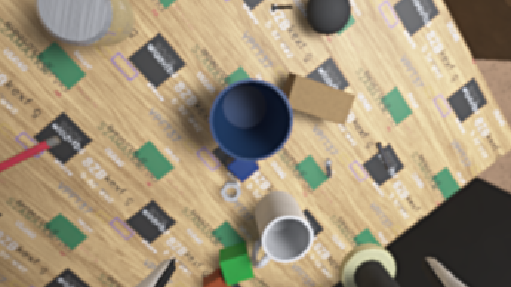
Prompt: Does reaching the block seen at (242, 167) mean moving the hand left or right?
[A] left [B] right
Response: [A]

Prompt: What lateral correction lines the TCP up with the can?
[A] left: 19.9 centimetres [B] right: 19.9 centimetres
Response: [A]

Prompt: am i left of the cube seen at (236, 264)
[A] Yes [B] No
Response: [B]

Prompt: Determine whether the cup seen at (251, 120) is positioned to the right of the gripper in the frame.
[A] Yes [B] No
Response: [B]

Prompt: How far up or down in the gripper frame must the TCP shift to be aligned with the cup seen at (251, 120)?
[A] down: 2.4 centimetres [B] up: 2.4 centimetres
Response: [B]

Prompt: Tell me the along-axis distance from the gripper's tips to the box seen at (317, 99).
[A] 65.6 centimetres [B] 122.5 centimetres [C] 18.8 centimetres [D] 35.2 centimetres
Response: [D]

Prompt: am i left of the ball
[A] No [B] Yes
Response: [B]

